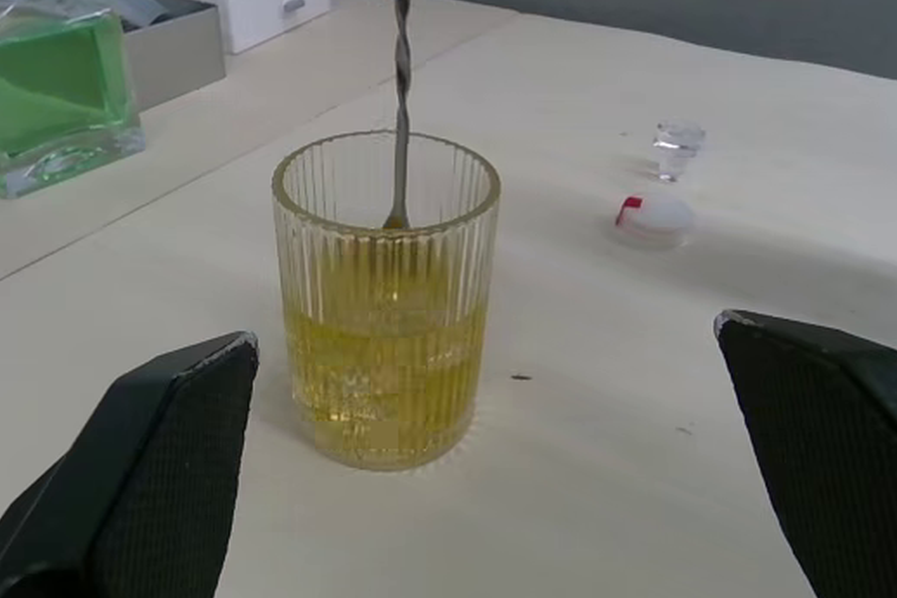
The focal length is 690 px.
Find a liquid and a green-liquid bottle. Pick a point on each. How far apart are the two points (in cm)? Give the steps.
Liquid: pixel (385, 370), depth ~ 21.3 cm
Green-liquid bottle: pixel (23, 65), depth ~ 35.6 cm
Offset across the image ~ 24.4 cm
Depth offset = 35.6 - 21.3 = 14.3 cm
Total distance = sqrt(offset across the image**2 + depth offset**2) = sqrt(24.4**2 + 14.3**2) = 28.3 cm
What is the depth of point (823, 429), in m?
0.075
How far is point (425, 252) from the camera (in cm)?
19.2
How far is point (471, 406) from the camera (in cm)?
24.6
